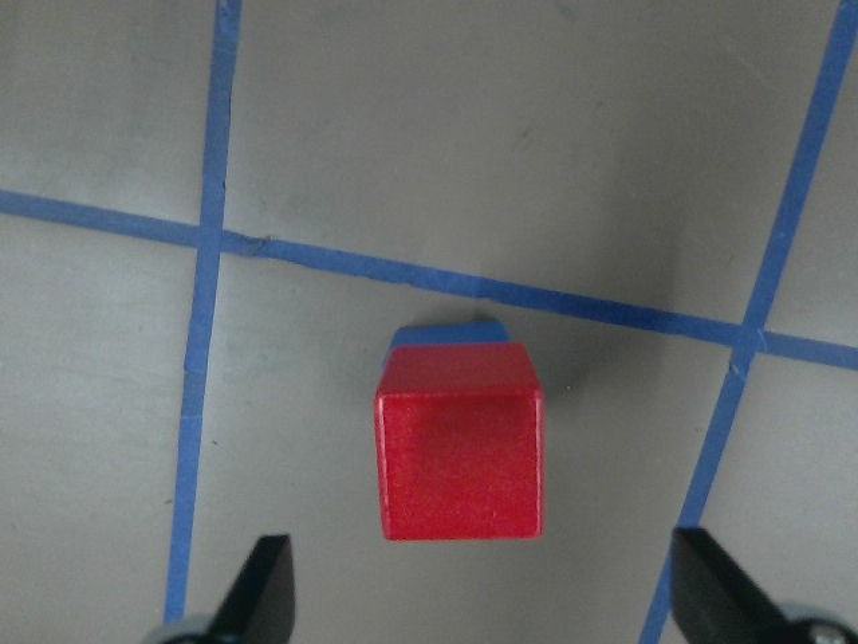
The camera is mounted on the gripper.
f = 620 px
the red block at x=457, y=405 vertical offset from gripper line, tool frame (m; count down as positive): -0.031
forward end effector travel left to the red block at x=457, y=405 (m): 0.024
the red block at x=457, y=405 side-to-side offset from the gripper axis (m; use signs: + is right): -0.004
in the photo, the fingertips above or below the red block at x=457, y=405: below
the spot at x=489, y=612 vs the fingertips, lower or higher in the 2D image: lower
